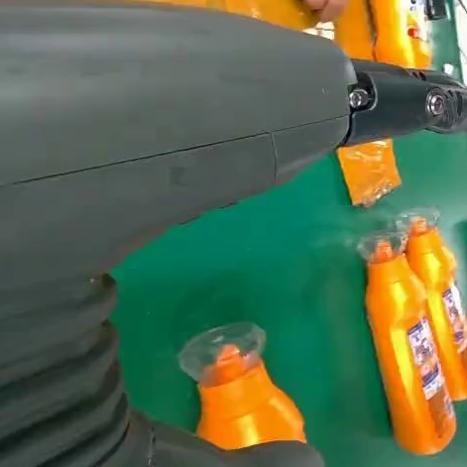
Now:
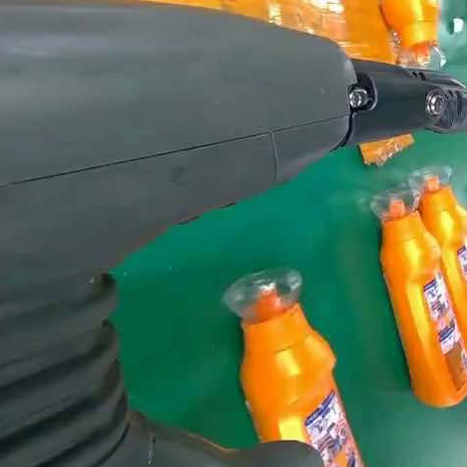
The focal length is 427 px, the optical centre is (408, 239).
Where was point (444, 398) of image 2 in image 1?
[426, 445]
